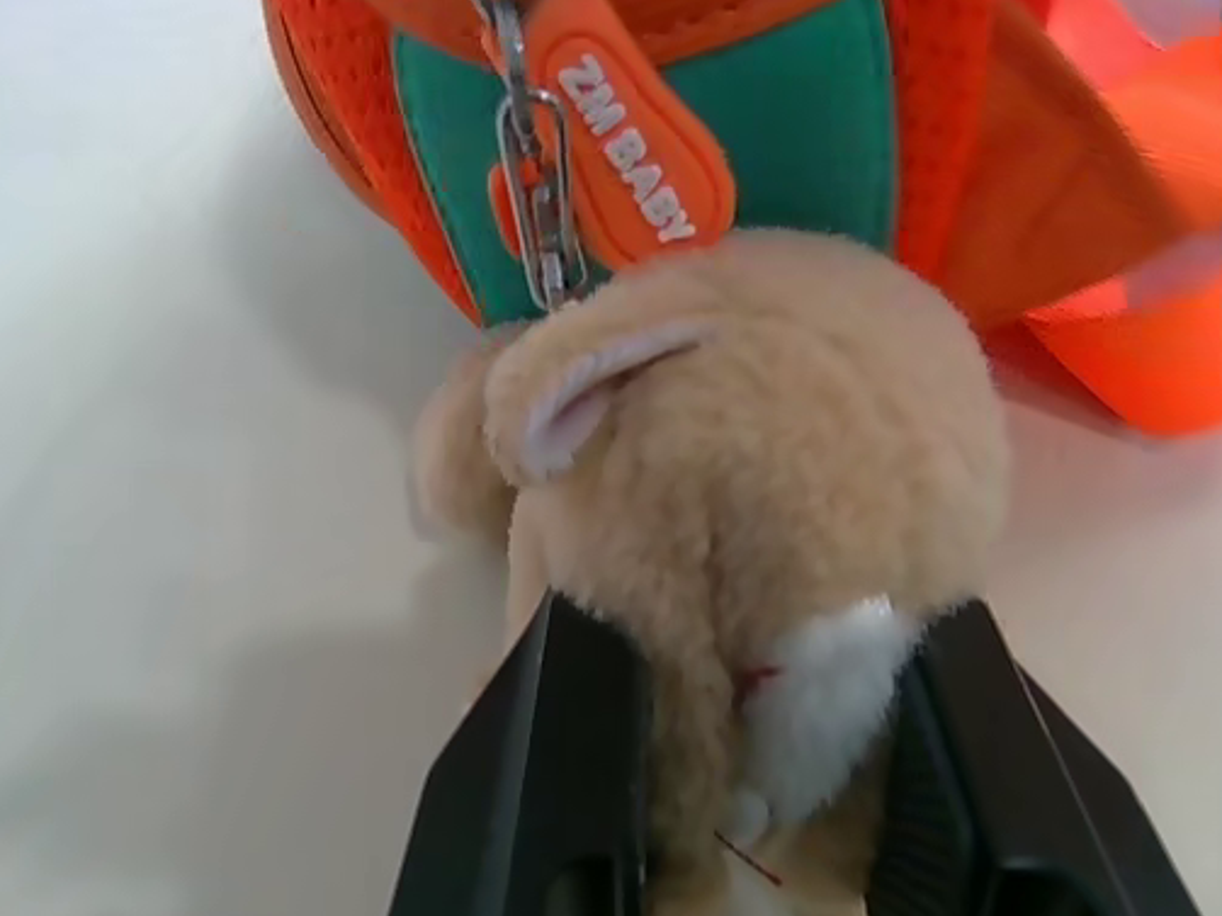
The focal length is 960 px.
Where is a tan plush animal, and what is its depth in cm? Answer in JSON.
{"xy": [725, 528], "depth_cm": 7.2}
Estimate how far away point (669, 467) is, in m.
0.073
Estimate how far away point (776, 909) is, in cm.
7.8
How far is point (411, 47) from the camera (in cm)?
9.9
